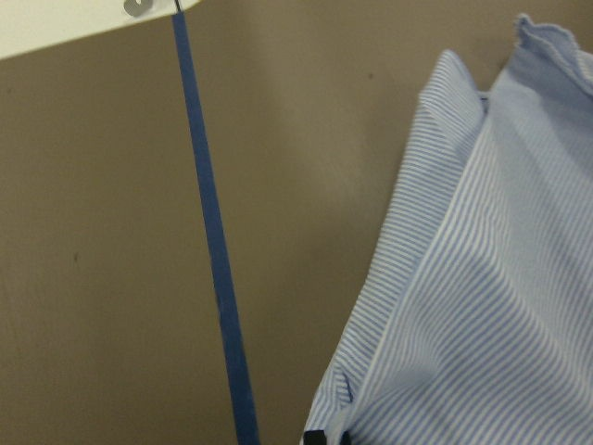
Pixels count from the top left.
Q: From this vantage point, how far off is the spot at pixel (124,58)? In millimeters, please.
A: 322 mm.
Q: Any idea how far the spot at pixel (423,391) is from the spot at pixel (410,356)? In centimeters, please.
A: 1.7 cm.
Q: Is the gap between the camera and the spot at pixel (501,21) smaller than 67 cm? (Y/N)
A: Y.
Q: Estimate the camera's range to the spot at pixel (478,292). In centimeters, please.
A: 19.1 cm.
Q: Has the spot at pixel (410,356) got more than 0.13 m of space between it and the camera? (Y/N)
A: Y.
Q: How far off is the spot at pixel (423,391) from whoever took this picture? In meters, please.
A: 0.182 m.
